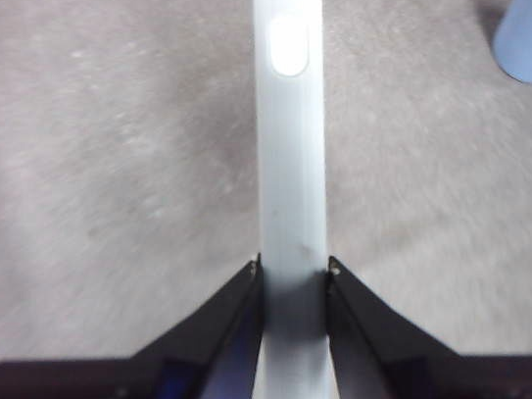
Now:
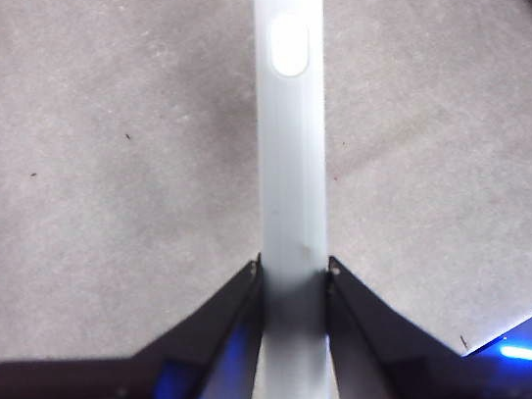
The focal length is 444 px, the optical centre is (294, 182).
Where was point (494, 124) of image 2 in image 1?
[498, 233]
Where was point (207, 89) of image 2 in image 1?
[184, 181]
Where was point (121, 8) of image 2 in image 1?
[96, 87]
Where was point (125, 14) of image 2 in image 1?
[100, 93]
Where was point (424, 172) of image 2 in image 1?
[421, 285]
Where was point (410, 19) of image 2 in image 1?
[408, 112]
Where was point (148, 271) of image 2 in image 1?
hidden
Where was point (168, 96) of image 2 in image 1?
[140, 188]
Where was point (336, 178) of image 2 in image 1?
hidden
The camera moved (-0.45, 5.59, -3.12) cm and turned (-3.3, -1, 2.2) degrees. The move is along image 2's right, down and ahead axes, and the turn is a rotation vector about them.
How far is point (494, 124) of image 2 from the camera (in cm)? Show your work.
Same point in image 1: (498, 233)
Lens distortion: small
Without the rotation = (498, 233) rotated by (3.3, 1, -2.2) degrees = (508, 200)
Disparity in y = 200 - 124 = 76 px
Pixels from centre = 200 - 182 = 18 px
Depth = (focal length × move down - pixels from centre × move ahead) / disparity = (444 × 5.59 - 18 × (-3.12)) / 76 = (2481.96 - (-56.16)) / 76 = 2538.12 / 76 = 33.4 cm
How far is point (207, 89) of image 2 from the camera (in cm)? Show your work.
Same point in image 1: (184, 181)
Lens distortion: small
Without the rotation = (184, 181) rotated by (3.3, 1, -2.2) degrees = (192, 160)
Disparity in y = 160 - 89 = 71 px
Pixels from centre = 160 - 182 = -22 px
Depth = (focal length × move down - pixels from centre × move ahead) / disparity = (444 × 5.59 - (-22) × (-3.12)) / 71 = (2481.96 - 68.64) / 71 = 2413.32 / 71 = 34.0 cm
